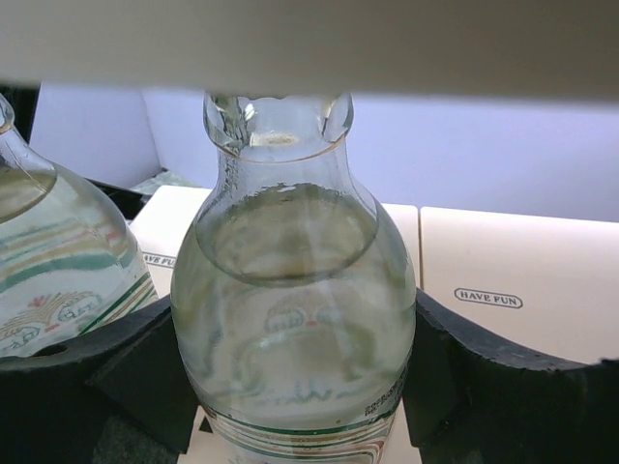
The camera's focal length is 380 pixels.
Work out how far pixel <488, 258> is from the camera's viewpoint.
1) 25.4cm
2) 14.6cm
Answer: 1
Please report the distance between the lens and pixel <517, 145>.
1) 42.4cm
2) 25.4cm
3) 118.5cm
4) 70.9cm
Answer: 1
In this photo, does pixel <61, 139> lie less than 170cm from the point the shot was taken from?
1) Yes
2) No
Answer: 1
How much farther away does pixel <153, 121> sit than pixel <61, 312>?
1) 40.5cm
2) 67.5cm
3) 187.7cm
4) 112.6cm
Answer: 2
